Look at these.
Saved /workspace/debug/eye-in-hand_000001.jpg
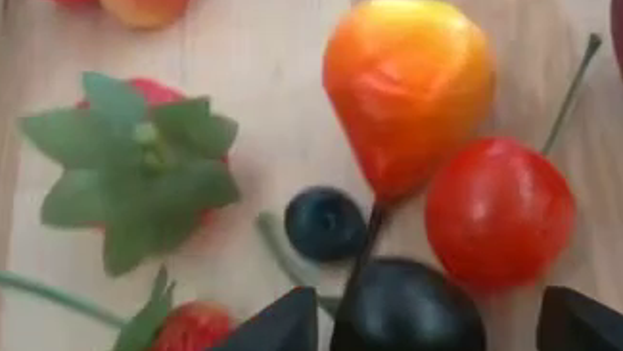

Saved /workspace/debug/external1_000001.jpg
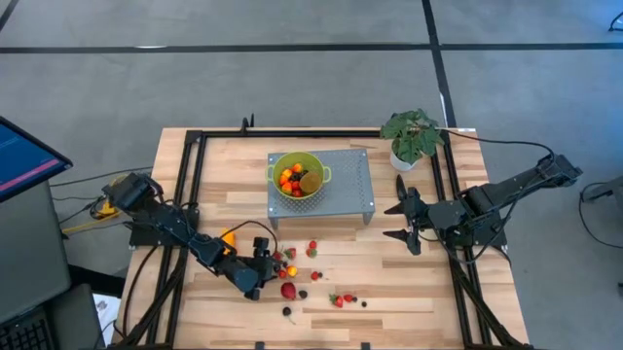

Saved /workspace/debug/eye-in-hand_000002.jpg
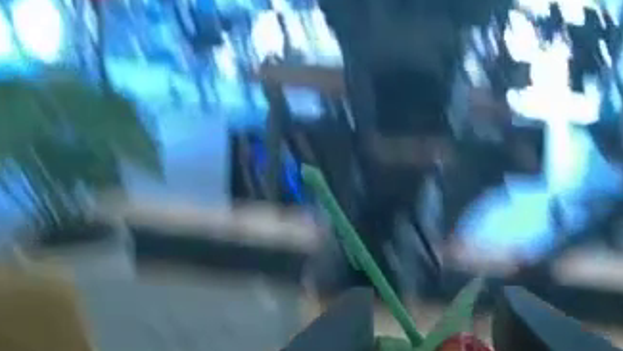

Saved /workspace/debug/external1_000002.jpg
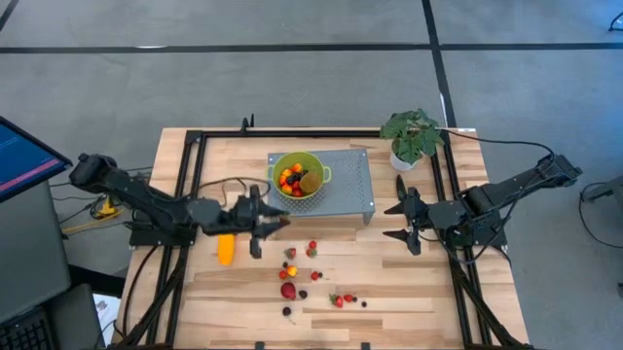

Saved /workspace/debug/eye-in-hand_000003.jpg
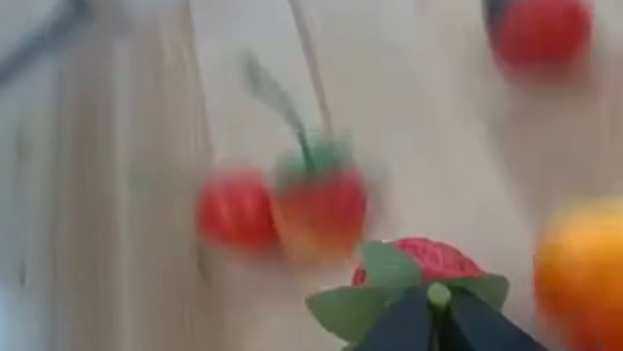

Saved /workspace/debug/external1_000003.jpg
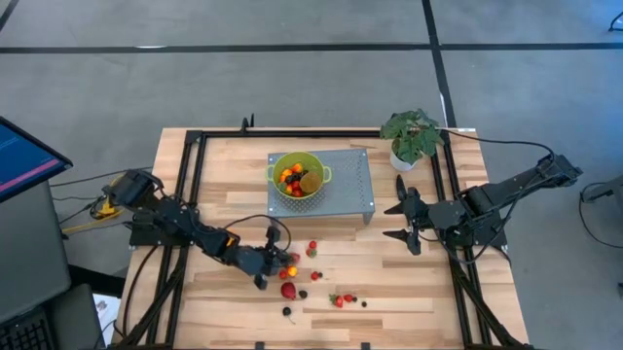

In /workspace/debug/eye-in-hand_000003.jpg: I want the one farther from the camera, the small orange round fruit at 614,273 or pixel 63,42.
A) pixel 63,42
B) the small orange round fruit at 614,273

A

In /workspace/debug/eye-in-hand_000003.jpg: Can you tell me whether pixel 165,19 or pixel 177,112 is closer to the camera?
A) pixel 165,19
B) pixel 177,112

B

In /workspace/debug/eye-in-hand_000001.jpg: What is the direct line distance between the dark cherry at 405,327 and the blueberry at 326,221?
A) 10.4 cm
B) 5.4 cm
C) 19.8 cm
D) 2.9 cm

D

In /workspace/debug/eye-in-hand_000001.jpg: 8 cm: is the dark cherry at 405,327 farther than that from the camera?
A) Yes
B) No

A

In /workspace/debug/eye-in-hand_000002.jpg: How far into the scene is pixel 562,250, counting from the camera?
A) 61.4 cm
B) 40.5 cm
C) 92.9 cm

A

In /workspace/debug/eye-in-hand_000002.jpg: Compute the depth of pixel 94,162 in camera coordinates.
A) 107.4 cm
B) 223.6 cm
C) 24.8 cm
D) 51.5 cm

D

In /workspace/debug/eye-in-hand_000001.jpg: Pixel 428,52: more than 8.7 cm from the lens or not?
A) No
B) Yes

B

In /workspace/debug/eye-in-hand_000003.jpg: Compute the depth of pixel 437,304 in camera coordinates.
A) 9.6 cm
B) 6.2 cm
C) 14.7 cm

A

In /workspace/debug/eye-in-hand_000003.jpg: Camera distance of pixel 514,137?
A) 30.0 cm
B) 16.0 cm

B

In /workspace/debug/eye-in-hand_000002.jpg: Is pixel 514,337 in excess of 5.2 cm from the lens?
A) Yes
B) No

A

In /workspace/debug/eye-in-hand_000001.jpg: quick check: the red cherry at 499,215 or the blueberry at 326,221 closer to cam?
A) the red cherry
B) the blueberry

A

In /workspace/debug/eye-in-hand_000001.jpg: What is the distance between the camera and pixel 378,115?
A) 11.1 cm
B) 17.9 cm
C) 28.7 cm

A

